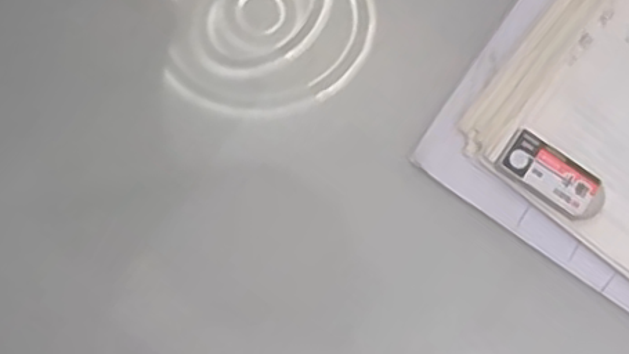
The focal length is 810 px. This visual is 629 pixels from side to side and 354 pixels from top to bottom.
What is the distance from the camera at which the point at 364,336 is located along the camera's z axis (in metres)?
0.933

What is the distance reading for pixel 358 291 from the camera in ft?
3.150

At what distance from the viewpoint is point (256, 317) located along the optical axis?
37.92 inches

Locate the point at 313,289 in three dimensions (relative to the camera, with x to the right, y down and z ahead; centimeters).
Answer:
(0.1, 13.1, 97.1)

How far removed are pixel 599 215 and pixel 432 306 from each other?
51.9 cm

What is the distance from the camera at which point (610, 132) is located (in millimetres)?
433

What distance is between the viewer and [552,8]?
45.2cm

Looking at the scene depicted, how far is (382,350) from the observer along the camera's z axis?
0.923 meters

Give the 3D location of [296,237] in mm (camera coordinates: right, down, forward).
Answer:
(-19, 72, 1001)

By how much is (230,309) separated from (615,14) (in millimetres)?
640

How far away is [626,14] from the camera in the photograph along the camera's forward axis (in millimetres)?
439

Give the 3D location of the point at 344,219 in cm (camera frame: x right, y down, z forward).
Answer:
(4.0, 5.0, 99.7)

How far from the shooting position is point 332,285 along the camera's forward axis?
97.1cm

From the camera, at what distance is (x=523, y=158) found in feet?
1.377
